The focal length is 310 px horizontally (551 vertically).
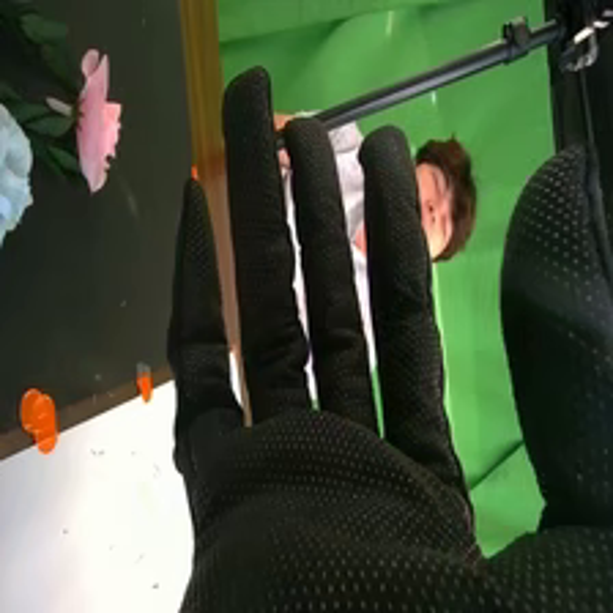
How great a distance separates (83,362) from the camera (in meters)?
0.185

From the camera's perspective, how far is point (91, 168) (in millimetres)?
192

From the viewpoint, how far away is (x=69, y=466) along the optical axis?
0.552 ft

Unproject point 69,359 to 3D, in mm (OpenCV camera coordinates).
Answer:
(-138, 18, 176)

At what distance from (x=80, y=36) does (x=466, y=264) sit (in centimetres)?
130.9

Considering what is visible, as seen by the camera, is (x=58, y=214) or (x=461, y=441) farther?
(x=461, y=441)

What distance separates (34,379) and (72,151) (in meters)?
0.083

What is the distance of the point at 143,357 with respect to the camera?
0.781 feet

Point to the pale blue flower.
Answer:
(12, 171)

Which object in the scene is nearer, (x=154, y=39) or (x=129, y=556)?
(x=129, y=556)

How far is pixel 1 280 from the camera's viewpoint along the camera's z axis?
147 mm

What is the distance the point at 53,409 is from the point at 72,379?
1.5 cm

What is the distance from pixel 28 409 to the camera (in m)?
0.152

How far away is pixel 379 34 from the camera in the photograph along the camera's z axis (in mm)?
873

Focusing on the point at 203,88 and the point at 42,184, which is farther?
the point at 203,88

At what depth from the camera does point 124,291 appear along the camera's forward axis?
0.226 meters

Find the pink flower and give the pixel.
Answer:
(97,124)

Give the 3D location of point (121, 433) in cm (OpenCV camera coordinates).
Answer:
(-12.7, 4.9, 20.7)

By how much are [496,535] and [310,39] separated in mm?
1258
